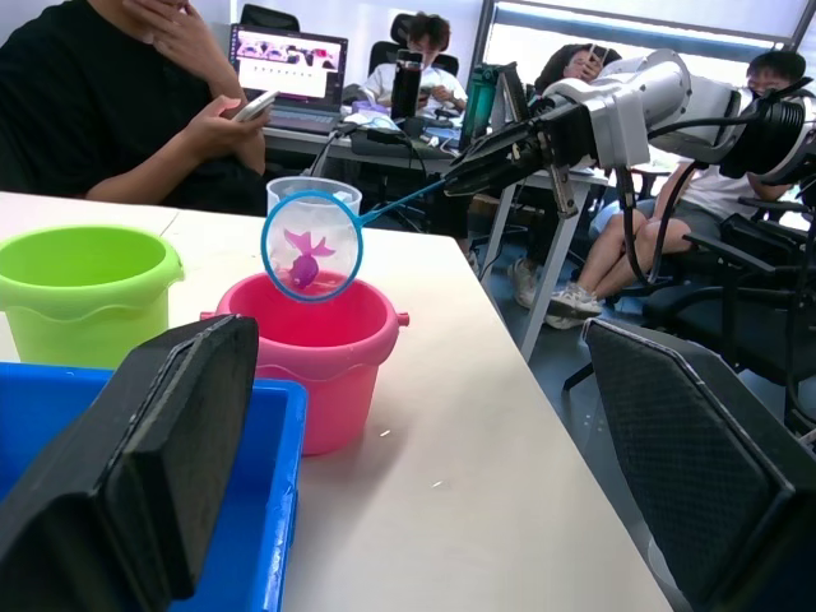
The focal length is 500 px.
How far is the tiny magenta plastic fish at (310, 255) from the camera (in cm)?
31.9
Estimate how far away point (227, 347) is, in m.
0.08
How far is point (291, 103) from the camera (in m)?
1.38
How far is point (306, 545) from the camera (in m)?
0.25
